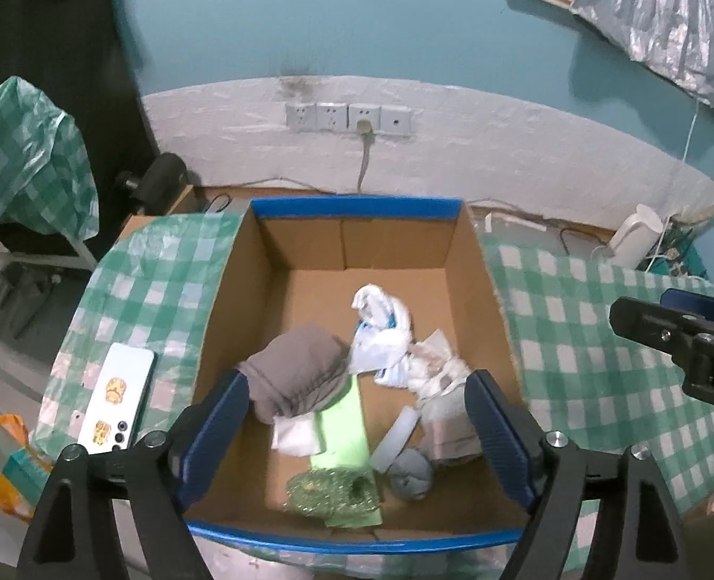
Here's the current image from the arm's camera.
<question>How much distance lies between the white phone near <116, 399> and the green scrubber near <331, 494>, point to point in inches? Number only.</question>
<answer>10.6</answer>
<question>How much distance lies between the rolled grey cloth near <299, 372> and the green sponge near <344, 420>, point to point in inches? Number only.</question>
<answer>2.9</answer>
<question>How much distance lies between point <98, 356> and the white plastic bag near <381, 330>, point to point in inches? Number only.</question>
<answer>14.2</answer>
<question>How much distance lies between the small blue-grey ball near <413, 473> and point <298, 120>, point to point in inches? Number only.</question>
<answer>33.9</answer>
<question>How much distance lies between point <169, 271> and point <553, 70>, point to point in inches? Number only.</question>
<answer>36.3</answer>
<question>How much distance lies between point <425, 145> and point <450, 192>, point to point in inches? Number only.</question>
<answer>7.2</answer>
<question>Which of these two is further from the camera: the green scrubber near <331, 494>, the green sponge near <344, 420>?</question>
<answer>green sponge</answer>
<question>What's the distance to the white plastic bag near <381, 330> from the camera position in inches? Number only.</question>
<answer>12.3</answer>
